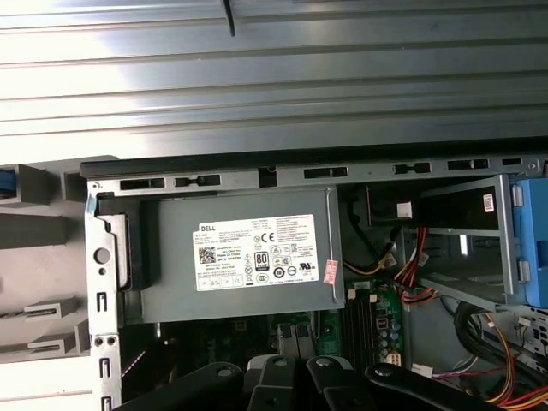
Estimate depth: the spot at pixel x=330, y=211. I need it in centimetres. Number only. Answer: 21.8
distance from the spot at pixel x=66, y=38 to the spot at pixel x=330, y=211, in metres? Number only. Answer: 0.365
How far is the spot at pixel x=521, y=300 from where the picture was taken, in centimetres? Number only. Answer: 21.6
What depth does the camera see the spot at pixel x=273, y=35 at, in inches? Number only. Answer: 15.1
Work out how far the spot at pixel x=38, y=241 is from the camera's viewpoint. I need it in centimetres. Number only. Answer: 31.7
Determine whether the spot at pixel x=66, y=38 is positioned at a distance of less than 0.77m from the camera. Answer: yes
